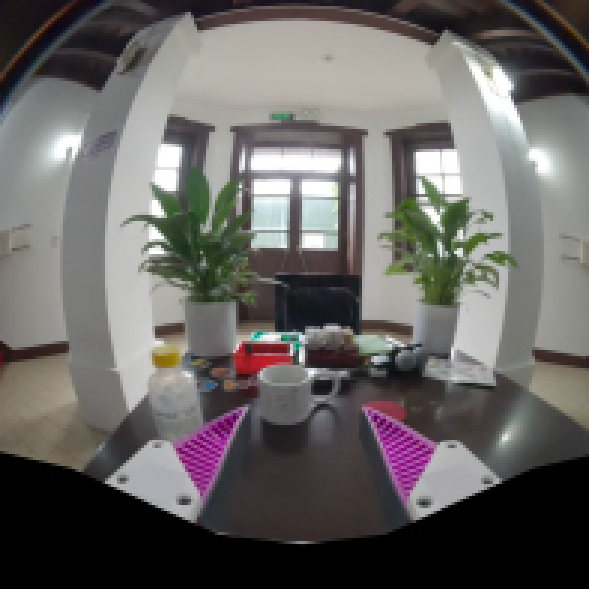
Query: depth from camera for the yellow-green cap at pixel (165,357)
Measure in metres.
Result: 0.276 metres.
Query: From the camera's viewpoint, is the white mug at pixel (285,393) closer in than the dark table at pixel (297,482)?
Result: Nope.
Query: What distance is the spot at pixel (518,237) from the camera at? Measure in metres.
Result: 1.009 metres.
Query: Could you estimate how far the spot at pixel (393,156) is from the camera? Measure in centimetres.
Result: 322.5 centimetres.
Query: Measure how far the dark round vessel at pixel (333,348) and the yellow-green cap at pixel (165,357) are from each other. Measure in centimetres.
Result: 50.1 centimetres.
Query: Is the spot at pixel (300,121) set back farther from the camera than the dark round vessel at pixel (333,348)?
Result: Yep.
